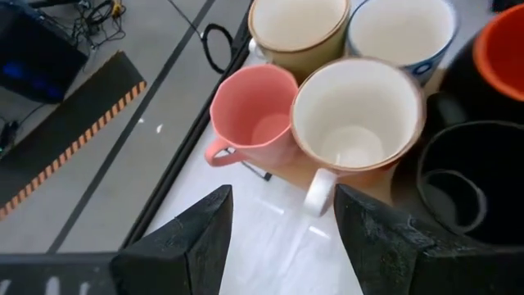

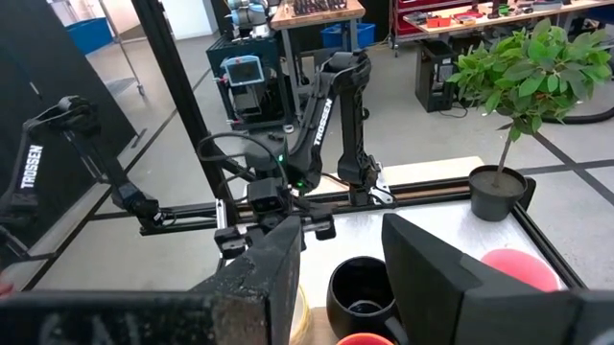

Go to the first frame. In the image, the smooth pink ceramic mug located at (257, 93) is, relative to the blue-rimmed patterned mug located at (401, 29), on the left.
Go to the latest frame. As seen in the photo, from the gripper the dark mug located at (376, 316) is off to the right.
